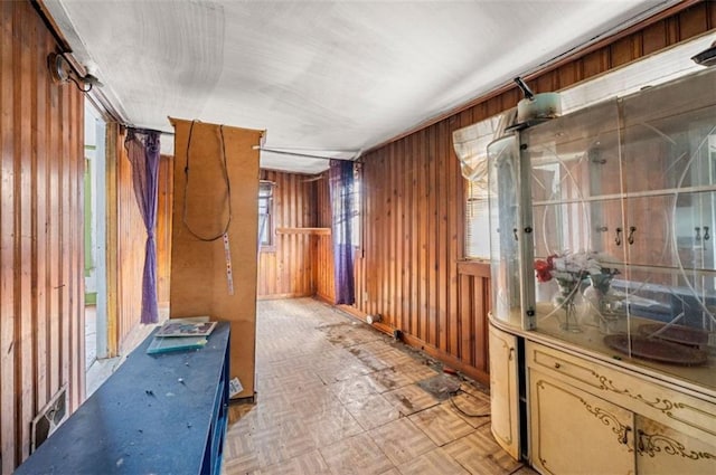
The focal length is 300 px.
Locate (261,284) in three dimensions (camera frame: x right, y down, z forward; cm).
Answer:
(-188, 91, 577)

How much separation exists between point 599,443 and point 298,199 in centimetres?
566

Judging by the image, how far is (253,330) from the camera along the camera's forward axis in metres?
2.27

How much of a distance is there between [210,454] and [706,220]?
2367 mm

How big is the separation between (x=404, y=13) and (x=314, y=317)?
13.1 feet

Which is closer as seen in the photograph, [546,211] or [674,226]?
[674,226]

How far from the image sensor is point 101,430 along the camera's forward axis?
980mm

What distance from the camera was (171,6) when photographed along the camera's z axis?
151 centimetres

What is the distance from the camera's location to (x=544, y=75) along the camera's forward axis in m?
2.17

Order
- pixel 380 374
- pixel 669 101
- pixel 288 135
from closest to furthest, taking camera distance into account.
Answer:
pixel 669 101 → pixel 380 374 → pixel 288 135

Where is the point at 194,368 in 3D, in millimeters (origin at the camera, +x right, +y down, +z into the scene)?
(-801, 640, 1450)

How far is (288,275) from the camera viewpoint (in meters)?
6.02

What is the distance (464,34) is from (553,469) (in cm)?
243

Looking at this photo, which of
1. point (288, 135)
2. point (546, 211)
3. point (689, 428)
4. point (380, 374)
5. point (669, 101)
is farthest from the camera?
point (288, 135)

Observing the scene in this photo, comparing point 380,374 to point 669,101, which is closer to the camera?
point 669,101

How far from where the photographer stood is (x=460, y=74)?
2184 millimetres

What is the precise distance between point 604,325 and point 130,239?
182 inches

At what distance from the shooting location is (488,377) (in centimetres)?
250

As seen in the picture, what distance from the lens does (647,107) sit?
1414 mm

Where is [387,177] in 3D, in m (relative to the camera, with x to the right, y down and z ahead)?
(0.39, -0.79, 3.90)

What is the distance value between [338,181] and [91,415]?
3.81 metres

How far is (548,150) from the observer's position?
175cm
